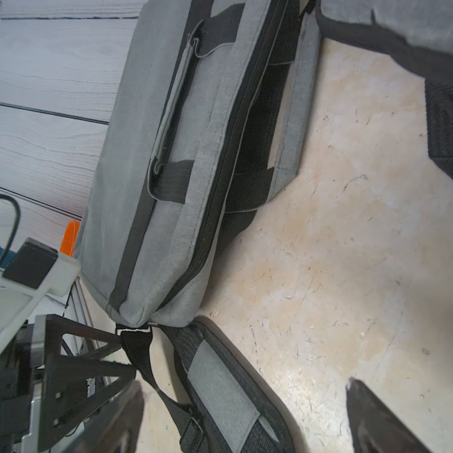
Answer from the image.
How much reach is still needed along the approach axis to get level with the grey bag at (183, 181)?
15.3 cm
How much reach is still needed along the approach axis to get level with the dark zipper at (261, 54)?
16.5 cm
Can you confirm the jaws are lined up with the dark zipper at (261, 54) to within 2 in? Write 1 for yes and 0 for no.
0
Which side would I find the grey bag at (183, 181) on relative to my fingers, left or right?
left
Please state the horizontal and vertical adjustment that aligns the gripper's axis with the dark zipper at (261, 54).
right 1.0 cm, up 11.7 cm
